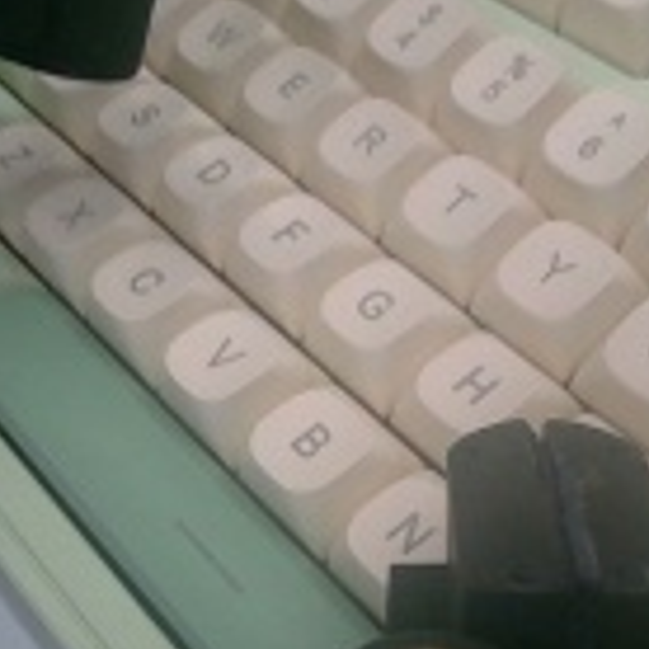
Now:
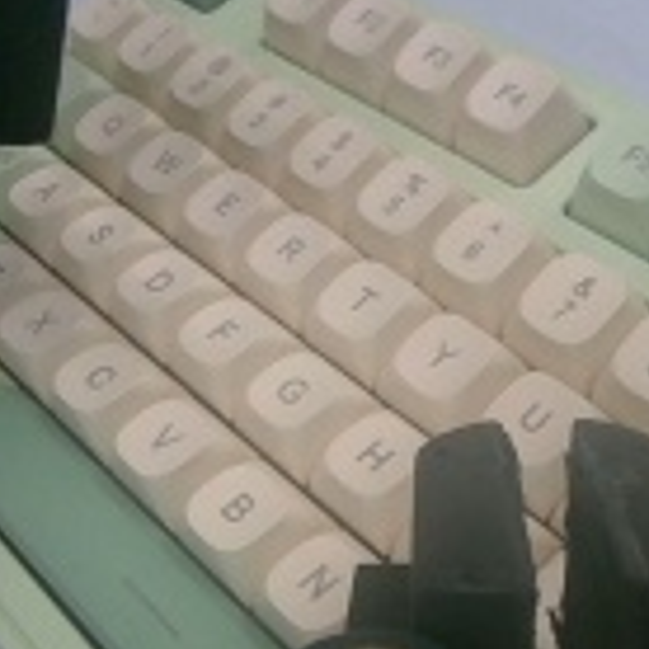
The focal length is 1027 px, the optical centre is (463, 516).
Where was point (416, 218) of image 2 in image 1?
[521, 108]
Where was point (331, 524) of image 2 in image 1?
[421, 464]
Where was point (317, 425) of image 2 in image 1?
[403, 347]
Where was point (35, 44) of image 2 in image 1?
moved
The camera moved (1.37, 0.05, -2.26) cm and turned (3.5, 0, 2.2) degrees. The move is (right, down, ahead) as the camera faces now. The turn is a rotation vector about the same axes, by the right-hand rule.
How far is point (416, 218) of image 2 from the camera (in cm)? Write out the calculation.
Match in image 1: (521, 108)
Lens distortion: small
Corrected for the turn = (521, 108) rotated by (-3.5, 0, -2.2) degrees = (506, 177)
Parallax in x = 506 - 416 = 90 px
Pixels from centre = 506 - 463 = 43 px
Depth = (focal length * move right - pixels from centre * move ahead) / parallax = (1027 * 1.37 - 43 * (-2.26)) / 90 = (1406.99 - (-97.18)) / 90 = 1504.17 / 90 = 16.7 cm
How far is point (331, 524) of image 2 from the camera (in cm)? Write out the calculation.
Match in image 1: (421, 464)
Lens distortion: small
Corrected for the turn = (421, 464) rotated by (-3.5, 0, -2.2) degrees = (420, 528)
Parallax in x = 420 - 331 = 89 px
Pixels from centre = 420 - 463 = -43 px
Depth = (focal length * move right - pixels from centre * move ahead) / parallax = (1027 * 1.37 - (-43) * (-2.26)) / 89 = (1406.99 - 97.18) / 89 = 1309.81 / 89 = 14.7 cm
